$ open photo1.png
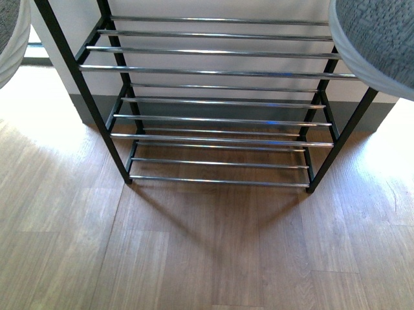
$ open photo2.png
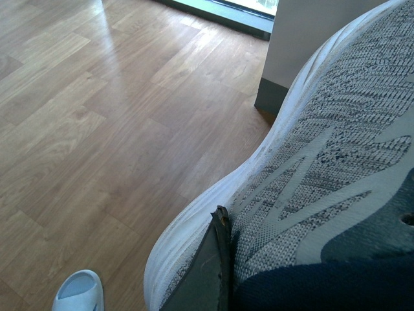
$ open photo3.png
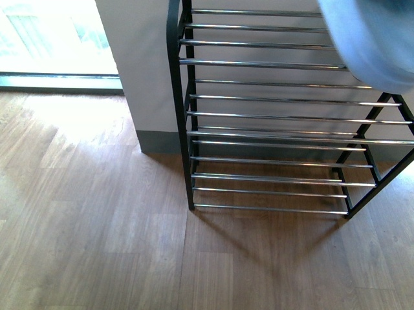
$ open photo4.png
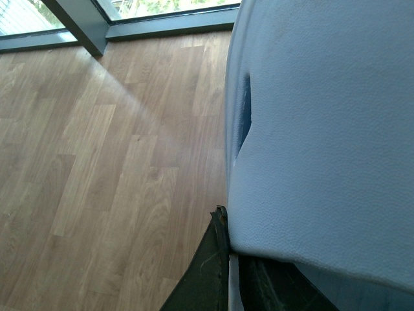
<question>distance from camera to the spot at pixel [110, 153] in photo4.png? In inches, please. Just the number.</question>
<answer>32.2</answer>
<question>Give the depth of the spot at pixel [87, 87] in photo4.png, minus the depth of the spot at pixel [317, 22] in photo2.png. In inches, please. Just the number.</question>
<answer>33.2</answer>
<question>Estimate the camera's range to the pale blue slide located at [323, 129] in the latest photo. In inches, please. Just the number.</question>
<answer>2.5</answer>
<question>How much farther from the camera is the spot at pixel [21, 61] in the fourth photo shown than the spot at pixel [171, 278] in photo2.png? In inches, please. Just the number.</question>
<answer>42.7</answer>
